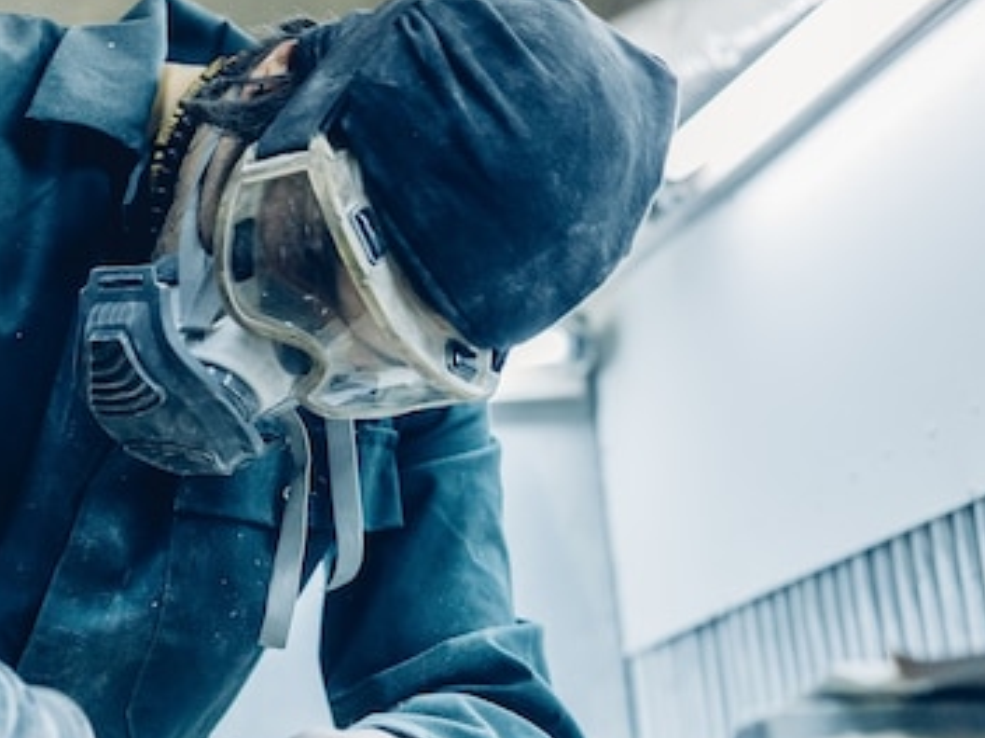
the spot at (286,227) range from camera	5.1 ft
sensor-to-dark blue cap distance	5.0 ft
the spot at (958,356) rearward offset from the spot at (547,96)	1.4 ft
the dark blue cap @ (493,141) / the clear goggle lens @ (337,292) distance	0.4 ft
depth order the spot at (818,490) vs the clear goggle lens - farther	the spot at (818,490)
